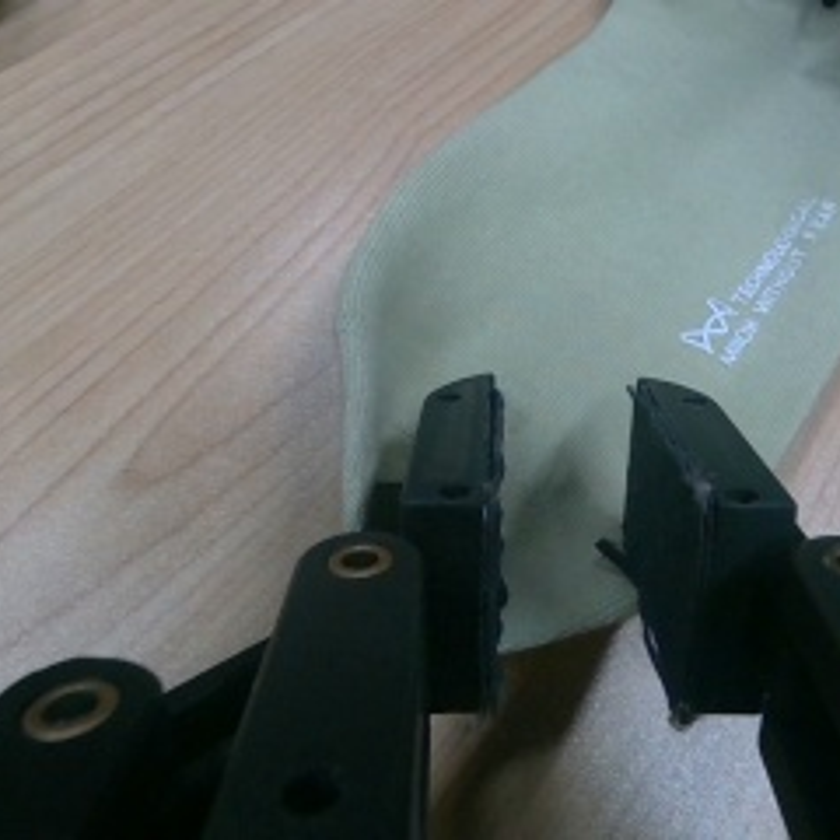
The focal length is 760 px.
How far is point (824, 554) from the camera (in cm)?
6.9
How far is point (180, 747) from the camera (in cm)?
6.1
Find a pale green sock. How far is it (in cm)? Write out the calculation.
Pixel: (645, 232)
Edges: (474, 126), (814, 396)
Span in pixels = √((814 - 474)² + (396 - 126)²) = 434 px
True span ≈ 7.8 cm
Depth = focal length · true span / span in pixels = 760 · 7.8 / 434 = 13.7 cm
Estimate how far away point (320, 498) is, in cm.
10.8
